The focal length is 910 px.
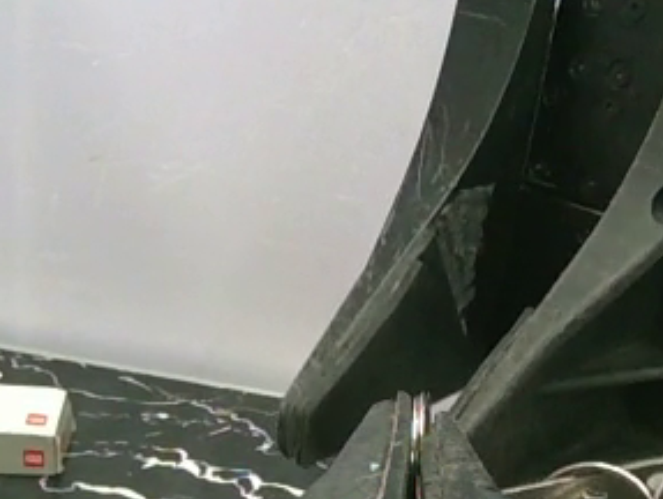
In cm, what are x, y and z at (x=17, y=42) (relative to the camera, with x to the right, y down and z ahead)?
(-22.4, -14.7, 68.9)

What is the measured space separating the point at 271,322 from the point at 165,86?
200 mm

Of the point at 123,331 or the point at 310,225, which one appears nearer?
the point at 310,225

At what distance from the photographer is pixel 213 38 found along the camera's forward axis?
66.6 cm

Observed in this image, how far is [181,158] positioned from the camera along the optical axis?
703 mm

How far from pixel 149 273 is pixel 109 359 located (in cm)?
8.9

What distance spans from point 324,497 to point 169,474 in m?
0.534

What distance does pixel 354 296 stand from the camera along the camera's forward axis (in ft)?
0.632

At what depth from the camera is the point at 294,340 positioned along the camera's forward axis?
747 mm

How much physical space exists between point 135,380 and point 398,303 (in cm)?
55.7

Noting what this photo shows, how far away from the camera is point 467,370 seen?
221 millimetres

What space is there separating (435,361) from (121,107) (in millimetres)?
533

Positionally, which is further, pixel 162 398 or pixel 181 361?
pixel 181 361

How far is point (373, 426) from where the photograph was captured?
13.1cm

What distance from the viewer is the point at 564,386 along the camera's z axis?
0.178 meters

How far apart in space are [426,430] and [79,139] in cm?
62.3

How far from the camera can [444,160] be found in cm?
20.4

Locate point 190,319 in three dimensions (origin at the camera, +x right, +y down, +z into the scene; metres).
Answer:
(-0.113, 0.058, 0.752)

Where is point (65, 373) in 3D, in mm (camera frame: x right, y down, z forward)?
(-201, 95, 708)

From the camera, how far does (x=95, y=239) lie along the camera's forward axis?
2.419 feet
